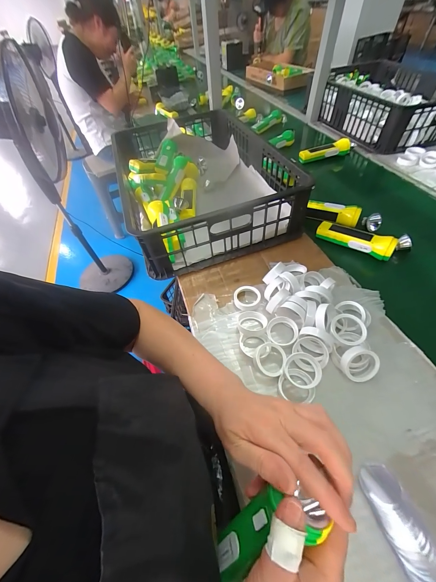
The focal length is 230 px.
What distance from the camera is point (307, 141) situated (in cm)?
107.4

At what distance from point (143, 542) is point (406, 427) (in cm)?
35.1

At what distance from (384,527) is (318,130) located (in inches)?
49.54

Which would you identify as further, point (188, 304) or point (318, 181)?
point (318, 181)

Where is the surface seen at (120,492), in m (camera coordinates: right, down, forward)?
(-0.068, 0.140, 0.160)

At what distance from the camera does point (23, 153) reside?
87.2cm

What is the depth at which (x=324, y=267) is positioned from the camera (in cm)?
51.0

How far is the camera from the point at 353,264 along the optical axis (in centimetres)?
56.8

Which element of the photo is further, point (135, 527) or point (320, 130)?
point (320, 130)

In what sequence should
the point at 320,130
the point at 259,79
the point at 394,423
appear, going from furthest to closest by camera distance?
the point at 259,79 → the point at 320,130 → the point at 394,423

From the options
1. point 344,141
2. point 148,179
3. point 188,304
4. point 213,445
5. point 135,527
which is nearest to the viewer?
point 135,527

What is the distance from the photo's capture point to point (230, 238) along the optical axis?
1.656 ft

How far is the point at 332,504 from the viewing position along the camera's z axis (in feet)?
0.574

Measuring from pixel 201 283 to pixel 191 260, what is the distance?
6.1cm

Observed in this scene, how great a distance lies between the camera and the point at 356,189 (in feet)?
2.973

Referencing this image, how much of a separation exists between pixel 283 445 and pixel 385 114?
39.70 inches

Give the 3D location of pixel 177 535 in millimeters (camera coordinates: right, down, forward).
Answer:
(-30, 185, 174)

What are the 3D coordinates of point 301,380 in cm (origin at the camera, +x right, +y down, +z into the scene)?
(13.2, 14.1, 36.3)

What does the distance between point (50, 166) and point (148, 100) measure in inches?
30.83

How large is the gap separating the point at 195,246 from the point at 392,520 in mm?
486

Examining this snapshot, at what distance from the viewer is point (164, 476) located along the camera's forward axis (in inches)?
7.51

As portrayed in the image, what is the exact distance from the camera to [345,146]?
2.622 feet
